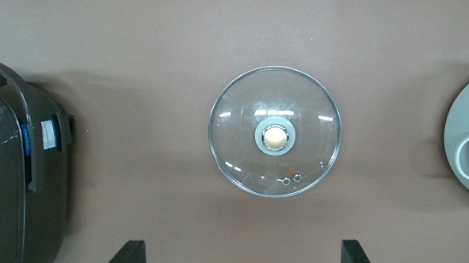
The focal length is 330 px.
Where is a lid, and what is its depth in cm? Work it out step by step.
Pixel: (275, 120)
Edges: (209, 131), (341, 131)
Size in the image = 341 - 209 = 132 px
Physical size ≈ 23.8 cm
Distance from the camera = focal length × physical size / size in the image = 330 × 23.8 / 132 = 59.5 cm
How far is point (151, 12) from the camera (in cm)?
58.7
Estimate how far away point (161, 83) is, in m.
0.60
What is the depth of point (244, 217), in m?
0.62
